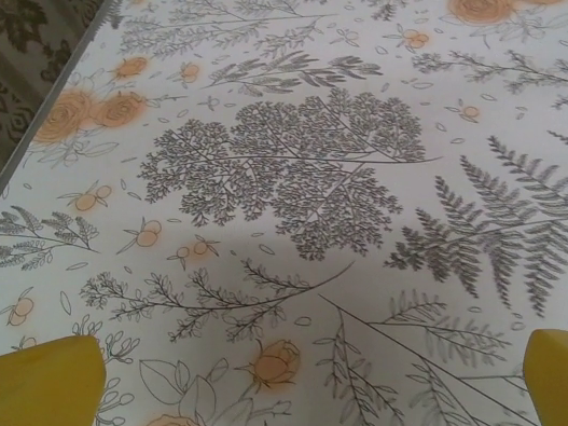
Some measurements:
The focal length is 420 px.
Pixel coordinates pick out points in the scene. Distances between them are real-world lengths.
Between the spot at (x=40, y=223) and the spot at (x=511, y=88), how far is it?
Somewhere around 270 mm.
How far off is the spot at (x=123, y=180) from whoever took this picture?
Looks like 240 mm.
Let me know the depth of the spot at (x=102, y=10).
343 mm, roughly.
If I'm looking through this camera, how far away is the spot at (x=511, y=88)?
That's 223 mm.
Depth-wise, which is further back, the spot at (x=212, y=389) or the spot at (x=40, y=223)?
The spot at (x=40, y=223) is deeper.
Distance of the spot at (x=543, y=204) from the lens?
The spot at (x=543, y=204) sits about 187 mm away.
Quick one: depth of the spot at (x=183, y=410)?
I'd estimate 174 mm.
